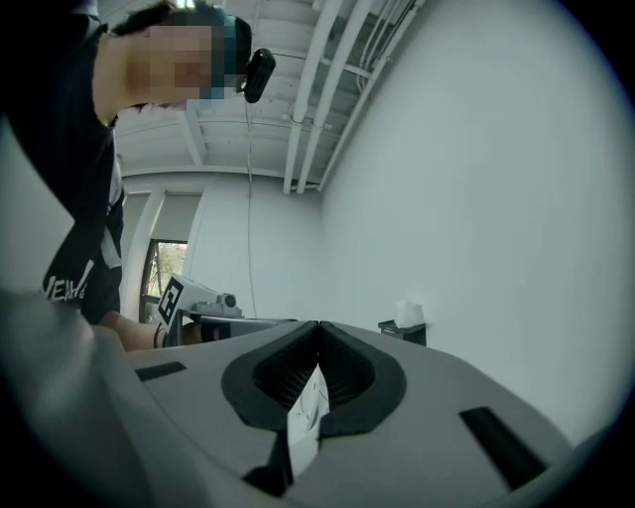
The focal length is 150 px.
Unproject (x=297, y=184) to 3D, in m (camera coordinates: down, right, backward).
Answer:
(-0.845, -0.277, -1.886)

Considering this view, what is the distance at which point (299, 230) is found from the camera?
1792 mm

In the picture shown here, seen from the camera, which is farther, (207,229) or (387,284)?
(207,229)

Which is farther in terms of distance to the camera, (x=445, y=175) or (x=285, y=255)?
(x=285, y=255)

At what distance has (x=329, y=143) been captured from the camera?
1.623m

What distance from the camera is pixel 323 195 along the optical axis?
1.905m

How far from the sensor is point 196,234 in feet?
4.721

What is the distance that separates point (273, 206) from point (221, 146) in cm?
104.8

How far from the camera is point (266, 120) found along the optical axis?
1.287 m

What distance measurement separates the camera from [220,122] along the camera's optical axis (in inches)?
47.31

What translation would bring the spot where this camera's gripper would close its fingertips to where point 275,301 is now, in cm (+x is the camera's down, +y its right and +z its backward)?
(49.3, -43.2, -135.6)

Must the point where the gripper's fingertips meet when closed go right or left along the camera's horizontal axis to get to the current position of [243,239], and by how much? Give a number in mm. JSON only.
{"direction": "left", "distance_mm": 827}

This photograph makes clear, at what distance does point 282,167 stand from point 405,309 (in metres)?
2.011

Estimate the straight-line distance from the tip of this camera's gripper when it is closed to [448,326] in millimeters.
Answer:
564

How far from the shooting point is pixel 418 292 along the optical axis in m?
0.532

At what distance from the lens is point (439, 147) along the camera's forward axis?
17.11 inches

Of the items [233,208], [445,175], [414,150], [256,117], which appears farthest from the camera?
[233,208]

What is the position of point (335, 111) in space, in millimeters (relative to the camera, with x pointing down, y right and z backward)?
(-1426, 185, -1245)

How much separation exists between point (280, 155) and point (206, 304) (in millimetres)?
2041

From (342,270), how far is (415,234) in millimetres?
728

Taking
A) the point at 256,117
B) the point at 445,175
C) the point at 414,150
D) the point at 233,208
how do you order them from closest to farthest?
1. the point at 445,175
2. the point at 414,150
3. the point at 256,117
4. the point at 233,208

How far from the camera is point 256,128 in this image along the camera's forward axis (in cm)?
135.8

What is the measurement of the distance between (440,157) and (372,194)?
1.582 feet

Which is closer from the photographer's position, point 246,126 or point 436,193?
point 436,193

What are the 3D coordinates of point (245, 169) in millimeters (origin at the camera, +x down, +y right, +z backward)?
(-1011, -930, -1689)

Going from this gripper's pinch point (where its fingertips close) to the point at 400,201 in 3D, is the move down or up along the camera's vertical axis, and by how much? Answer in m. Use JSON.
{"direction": "up", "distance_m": 0.280}

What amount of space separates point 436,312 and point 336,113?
185.3cm
